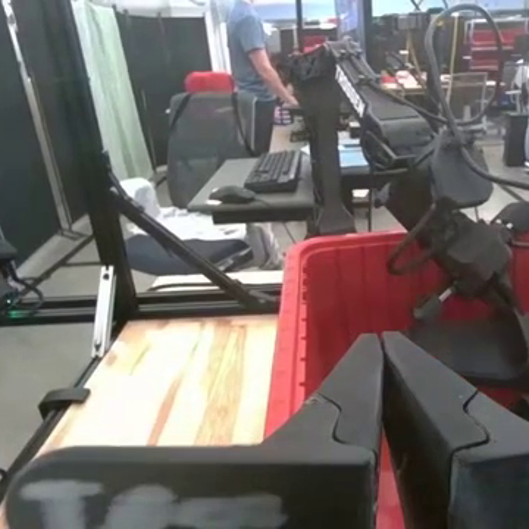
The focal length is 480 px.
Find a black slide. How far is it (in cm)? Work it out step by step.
Position in the image: (515, 351)
Opposite edges: (506, 318), (506, 387)
Apparent span = 387 - 318 = 69 px
Real span ≈ 8.1 cm
Distance = focal length * real span / apparent span = 480 * 8.1 / 69 = 56.3 cm
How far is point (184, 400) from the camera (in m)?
0.651
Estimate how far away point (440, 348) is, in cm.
54.5
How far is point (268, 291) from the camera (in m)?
0.913
